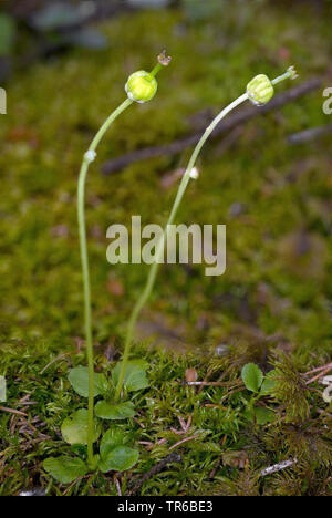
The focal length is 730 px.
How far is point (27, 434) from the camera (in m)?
0.21
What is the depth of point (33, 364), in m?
0.23
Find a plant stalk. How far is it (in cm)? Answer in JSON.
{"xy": [164, 237], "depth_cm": 18.8}
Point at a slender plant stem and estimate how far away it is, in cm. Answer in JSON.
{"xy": [84, 268], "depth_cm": 18.8}
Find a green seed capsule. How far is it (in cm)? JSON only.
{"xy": [142, 86], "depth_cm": 18.1}
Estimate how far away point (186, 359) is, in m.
0.23
